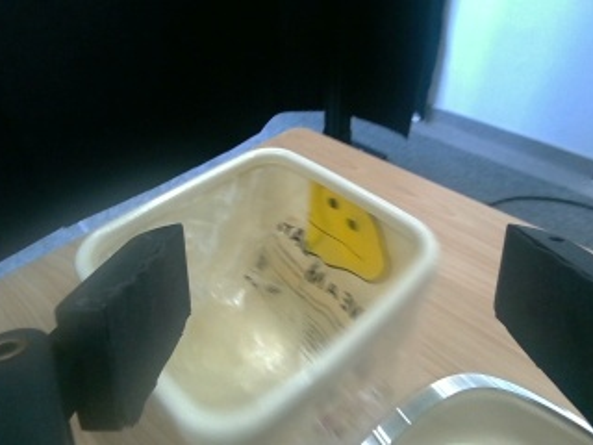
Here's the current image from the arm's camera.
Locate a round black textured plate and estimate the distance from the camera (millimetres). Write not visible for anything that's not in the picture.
not visible

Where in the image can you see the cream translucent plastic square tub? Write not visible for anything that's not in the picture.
(x=419, y=247)

